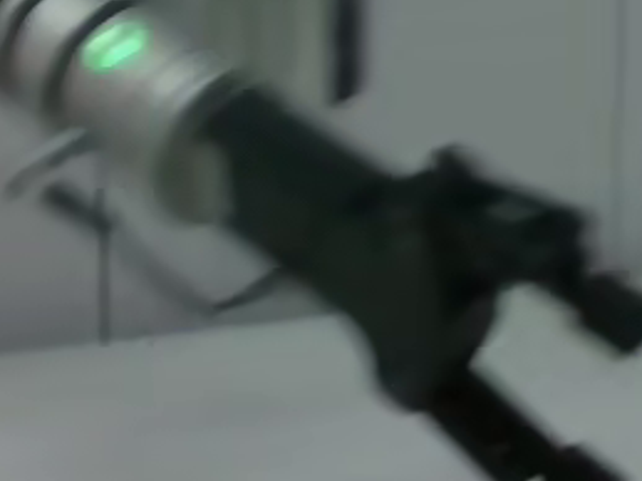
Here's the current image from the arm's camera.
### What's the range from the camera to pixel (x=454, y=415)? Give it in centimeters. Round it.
48 cm.

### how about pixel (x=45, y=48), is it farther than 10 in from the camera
Yep.

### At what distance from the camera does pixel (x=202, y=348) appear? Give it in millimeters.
877 mm.

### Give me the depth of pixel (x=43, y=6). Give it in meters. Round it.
0.51 m.

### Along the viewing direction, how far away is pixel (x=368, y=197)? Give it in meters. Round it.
0.46 m.

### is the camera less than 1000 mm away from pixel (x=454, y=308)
Yep.

